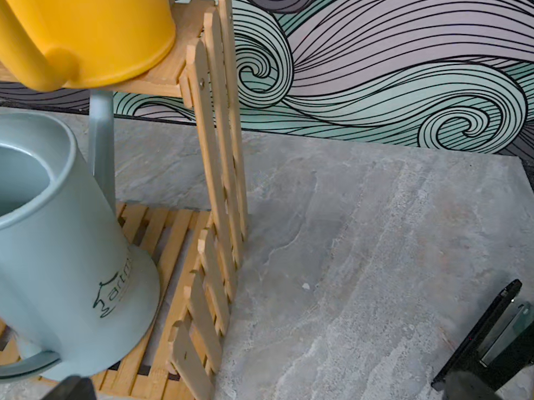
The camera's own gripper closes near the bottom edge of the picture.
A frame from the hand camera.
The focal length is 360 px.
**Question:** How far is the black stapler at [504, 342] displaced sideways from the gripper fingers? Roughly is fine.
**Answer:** right by 24cm

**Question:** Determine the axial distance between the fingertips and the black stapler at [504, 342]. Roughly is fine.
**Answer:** 21cm

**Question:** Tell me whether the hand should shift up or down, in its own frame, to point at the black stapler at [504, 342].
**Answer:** down

